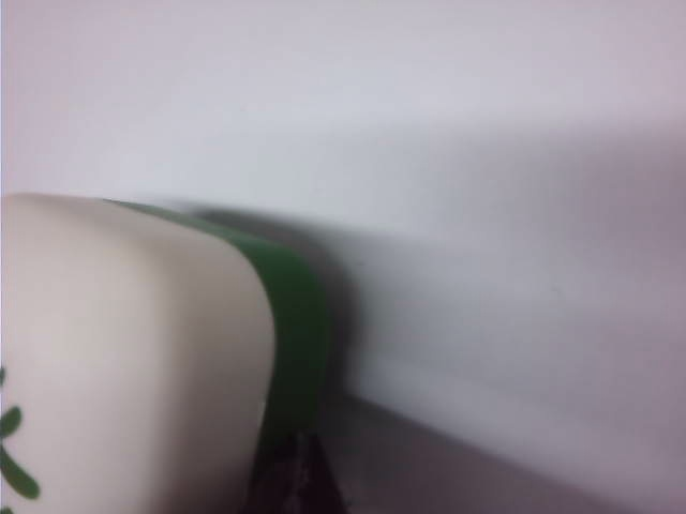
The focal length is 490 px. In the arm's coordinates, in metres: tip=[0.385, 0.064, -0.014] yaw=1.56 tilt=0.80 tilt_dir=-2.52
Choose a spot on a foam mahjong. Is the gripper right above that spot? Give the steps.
Foam mahjong: pixel (130, 354)
Spot straight below the gripper: (303, 444)
Error right in the picture ~ -0.009 m
Error up in the picture ~ 0.020 m
Picture right, in the arm's axes = (cos(yaw), sin(yaw)) = (cos(1.56), sin(1.56)) = (0.011, 1.000)
Picture up, in the arm's axes = (-sin(yaw), cos(yaw)) = (-1.000, 0.011)
Move = error right * picture right + error up * picture up = -0.009 * (0.011, 1.000) + 0.020 * (-1.000, 0.011) = (-0.020, -0.009) m
Goal = tip + move = (0.385, 0.064) + (-0.020, -0.009) = (0.365, 0.055) m
Length of the move = sqrt((-0.020)**2 + (-0.009)**2) = 0.022 m
Lined up (within 0.02 m)? 0.022 >= 0.02, so no
